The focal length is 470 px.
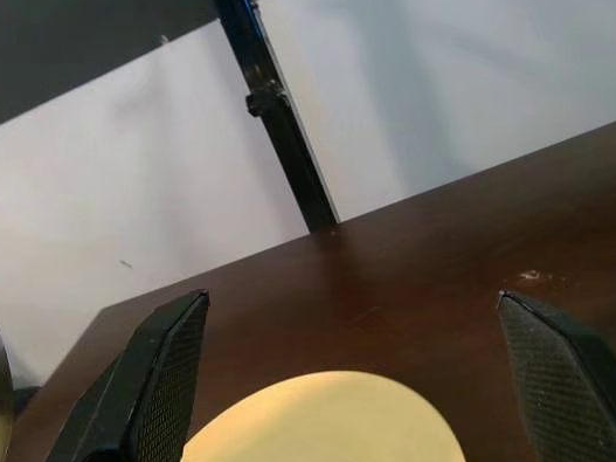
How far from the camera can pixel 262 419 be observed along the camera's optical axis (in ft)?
1.094

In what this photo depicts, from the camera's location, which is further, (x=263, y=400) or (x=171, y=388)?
(x=263, y=400)

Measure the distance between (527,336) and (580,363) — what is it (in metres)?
0.019

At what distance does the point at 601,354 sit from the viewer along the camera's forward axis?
7.9 centimetres

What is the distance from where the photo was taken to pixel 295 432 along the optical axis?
0.314m

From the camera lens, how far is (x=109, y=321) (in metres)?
0.644

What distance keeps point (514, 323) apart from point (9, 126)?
1041 millimetres

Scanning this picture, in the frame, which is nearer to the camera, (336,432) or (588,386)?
(588,386)

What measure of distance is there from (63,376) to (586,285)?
1.811ft

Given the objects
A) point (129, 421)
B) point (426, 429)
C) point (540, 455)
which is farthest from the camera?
point (426, 429)

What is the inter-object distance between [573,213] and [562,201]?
30 millimetres

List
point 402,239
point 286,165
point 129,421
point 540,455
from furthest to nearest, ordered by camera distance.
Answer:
1. point 286,165
2. point 402,239
3. point 540,455
4. point 129,421

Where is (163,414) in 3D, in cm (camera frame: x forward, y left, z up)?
(7.8, 2.4, -3.1)

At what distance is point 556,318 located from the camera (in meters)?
0.089

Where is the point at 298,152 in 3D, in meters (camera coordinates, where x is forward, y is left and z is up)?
(0.729, 0.015, 0.120)

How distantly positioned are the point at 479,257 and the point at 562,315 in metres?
0.355

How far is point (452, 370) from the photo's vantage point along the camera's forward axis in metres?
0.315

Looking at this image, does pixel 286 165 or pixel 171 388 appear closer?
pixel 171 388

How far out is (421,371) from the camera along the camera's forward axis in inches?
12.91

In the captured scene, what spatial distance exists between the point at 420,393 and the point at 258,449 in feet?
0.374

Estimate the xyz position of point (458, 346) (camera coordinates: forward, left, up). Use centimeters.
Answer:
(33.3, -10.6, -8.2)

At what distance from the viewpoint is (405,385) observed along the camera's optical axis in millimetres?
323

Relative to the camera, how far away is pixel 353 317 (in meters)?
0.422
